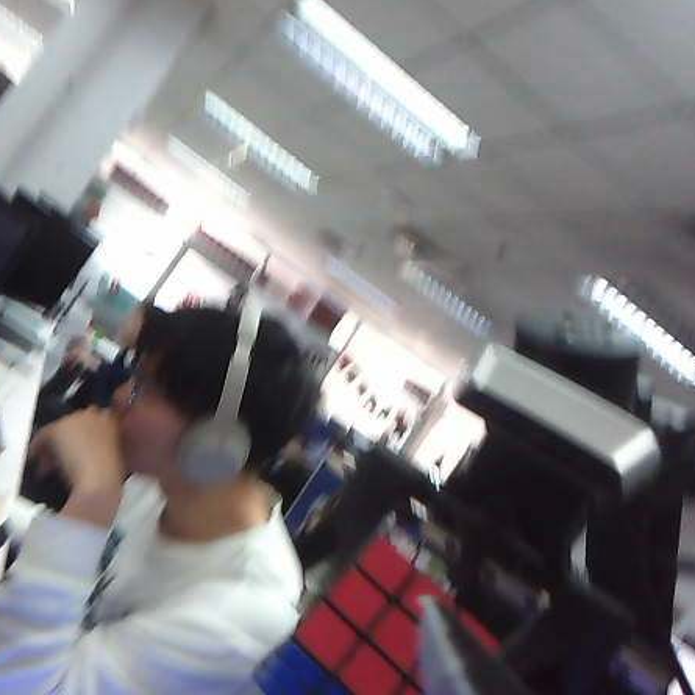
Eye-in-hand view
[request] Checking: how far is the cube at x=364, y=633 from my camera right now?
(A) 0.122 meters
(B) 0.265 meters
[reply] B
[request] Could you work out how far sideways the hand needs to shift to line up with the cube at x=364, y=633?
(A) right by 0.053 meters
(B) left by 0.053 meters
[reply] A
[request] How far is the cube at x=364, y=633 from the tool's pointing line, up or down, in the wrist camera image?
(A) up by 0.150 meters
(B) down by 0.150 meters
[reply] B
